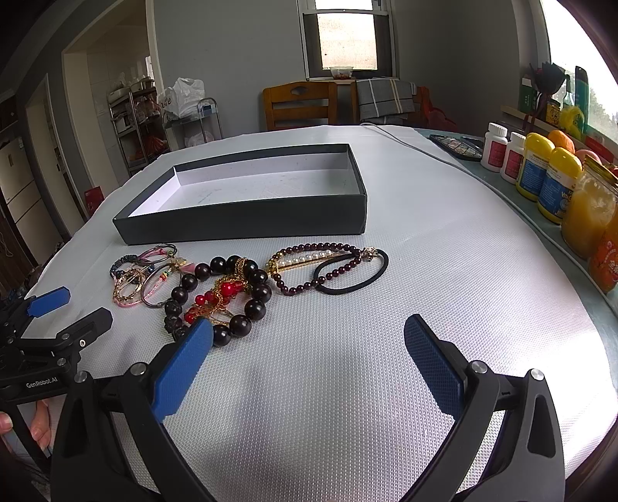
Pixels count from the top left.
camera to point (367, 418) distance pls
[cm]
10.0 cm.
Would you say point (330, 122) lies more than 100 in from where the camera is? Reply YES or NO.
NO.
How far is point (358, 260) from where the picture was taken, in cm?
18.5 cm.
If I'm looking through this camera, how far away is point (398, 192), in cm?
27.6 cm.
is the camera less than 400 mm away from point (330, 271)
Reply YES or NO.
YES.
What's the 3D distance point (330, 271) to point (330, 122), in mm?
1180 mm.
